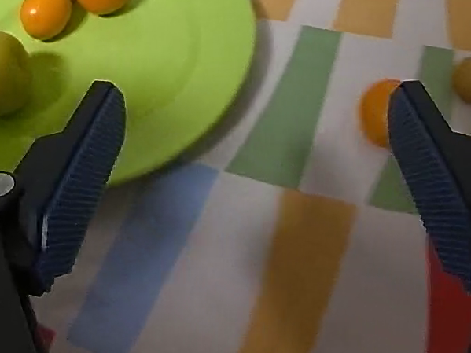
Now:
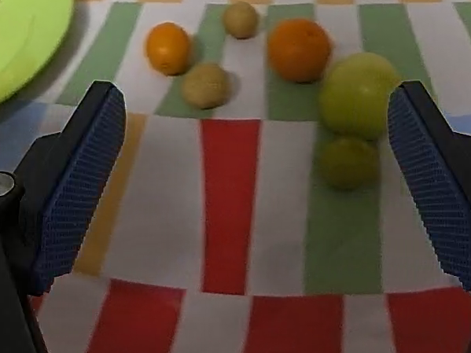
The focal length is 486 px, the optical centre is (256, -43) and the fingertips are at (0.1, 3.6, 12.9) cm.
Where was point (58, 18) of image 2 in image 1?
[235, 44]
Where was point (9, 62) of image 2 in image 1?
[163, 92]
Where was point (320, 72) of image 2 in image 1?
out of view
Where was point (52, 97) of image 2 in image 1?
[224, 157]
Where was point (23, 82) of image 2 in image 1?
[195, 134]
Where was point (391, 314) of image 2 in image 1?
out of view
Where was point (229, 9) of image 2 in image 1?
[458, 60]
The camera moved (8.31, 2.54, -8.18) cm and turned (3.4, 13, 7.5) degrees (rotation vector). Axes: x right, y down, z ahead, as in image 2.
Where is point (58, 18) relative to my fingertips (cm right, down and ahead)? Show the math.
Same point in image 1: (235, 44)
Lens distortion: too large to triangulate
Depth ≈ 34.4 cm
Right of the camera ≈ -15.0 cm
Down from the camera ≈ 4.6 cm
From the fingertips = (right, down, depth) - fingertips = (-15.0, 4.6, 34.4) - (0.1, 3.6, 12.9) = (-15.1, 1.0, 21.5) cm
Is that point where the fingertips would close? no
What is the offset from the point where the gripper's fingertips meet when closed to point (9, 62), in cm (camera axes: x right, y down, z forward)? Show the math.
Same point in image 1: (163, 92)
Lens distortion: significant, but it mostly cancels in the depth
With the camera's turn undone = (163, 92) rotated by (-3.4, -13, -7.5) degrees = (61, 154)
Parallax in y = 154 - 62 = 92 px
Pixels from centre = 154 - (-43) = 197 px
Depth = (focal length · move down - pixels from centre · move ahead) / parallax = (486 · 2.54 - 197 · (-8.18)) / 92 = (1234.44 - (-1611.46)) / 92 = 2845.9 / 92 = 30.9 cm
Right of the camera ≈ -17.6 cm
Down from the camera ≈ 7.5 cm
From the fingertips = (right, down, depth) - fingertips = (-17.6, 7.5, 30.9) - (0.1, 3.6, 12.9) = (-17.7, 3.9, 18.0) cm
Is that point where the fingertips would close? no
